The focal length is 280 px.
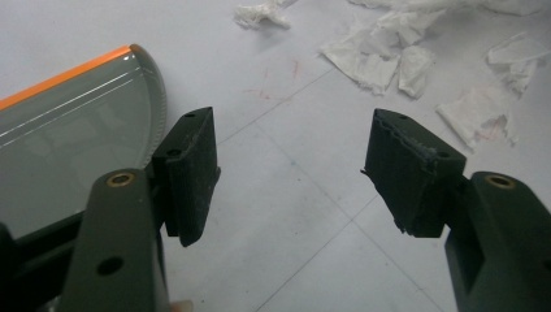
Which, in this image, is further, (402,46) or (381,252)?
(402,46)

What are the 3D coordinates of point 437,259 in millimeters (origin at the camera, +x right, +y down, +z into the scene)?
(90, 58, 156)

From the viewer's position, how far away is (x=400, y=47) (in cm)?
23.2

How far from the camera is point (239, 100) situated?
8.23 inches

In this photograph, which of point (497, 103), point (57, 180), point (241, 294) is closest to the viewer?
point (241, 294)

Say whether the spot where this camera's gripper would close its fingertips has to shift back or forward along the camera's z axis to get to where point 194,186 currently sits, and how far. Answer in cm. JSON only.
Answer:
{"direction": "back", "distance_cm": 2.5}

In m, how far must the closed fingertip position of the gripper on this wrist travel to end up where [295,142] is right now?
0.085

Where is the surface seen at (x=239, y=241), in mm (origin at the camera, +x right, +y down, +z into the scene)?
(-20, 48, 160)

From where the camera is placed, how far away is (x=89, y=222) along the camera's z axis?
61 mm

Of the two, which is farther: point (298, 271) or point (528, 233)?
point (298, 271)

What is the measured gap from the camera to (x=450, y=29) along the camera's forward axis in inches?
9.90

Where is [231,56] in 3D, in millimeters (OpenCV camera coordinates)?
(-36, -82, 231)

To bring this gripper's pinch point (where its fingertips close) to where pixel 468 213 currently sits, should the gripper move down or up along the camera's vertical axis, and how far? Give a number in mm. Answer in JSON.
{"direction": "down", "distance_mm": 19}

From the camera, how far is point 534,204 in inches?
2.60

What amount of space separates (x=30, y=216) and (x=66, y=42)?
152 mm

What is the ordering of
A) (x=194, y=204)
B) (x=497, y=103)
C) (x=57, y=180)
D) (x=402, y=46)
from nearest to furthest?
(x=194, y=204)
(x=57, y=180)
(x=497, y=103)
(x=402, y=46)

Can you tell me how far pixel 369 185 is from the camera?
0.177 meters

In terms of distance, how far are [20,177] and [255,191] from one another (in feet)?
0.484

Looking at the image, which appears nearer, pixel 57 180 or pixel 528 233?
pixel 528 233

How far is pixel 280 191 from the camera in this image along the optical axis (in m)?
0.175

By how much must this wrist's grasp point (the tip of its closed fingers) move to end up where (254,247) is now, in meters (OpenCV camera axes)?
(-0.017, 0.056, 0.051)

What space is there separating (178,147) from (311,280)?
0.356ft

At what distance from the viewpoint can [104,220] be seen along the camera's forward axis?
0.061 metres

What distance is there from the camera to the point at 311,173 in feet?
0.594

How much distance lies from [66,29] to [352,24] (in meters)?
0.251

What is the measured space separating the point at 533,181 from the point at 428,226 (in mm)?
154

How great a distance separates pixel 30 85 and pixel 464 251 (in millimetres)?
281
